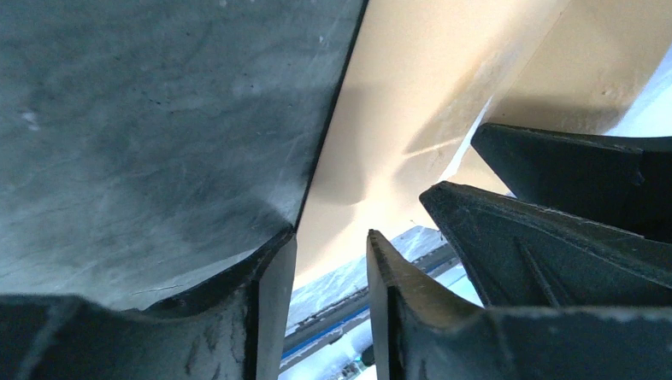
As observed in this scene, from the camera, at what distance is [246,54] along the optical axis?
7.7 cm

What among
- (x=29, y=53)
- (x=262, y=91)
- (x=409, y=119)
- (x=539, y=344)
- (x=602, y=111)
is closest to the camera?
(x=539, y=344)

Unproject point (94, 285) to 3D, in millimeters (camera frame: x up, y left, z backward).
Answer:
(-27, 68, -105)

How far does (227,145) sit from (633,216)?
174mm

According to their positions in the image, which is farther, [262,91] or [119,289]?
[119,289]

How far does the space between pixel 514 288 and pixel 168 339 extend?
118 mm

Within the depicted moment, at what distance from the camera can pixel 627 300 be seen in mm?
102

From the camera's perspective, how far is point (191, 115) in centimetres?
8.1

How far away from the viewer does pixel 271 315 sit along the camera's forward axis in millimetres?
98

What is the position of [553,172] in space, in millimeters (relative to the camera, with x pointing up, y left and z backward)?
(8, -101, -168)

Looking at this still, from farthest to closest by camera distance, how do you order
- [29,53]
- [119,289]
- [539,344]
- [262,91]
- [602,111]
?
[602,111]
[119,289]
[262,91]
[29,53]
[539,344]

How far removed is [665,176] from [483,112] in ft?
0.25

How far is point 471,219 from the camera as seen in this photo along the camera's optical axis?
129 mm

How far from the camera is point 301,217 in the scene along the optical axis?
0.477ft

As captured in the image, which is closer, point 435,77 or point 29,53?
point 29,53

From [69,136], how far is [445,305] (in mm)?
79

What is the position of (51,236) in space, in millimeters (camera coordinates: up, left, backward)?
(-11, 64, -83)

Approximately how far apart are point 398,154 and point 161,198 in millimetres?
91

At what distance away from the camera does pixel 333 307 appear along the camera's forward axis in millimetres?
298

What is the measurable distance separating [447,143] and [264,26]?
115 millimetres

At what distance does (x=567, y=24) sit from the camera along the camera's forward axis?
14.8 centimetres

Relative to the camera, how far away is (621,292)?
10.2cm

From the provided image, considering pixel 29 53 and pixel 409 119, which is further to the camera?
pixel 409 119
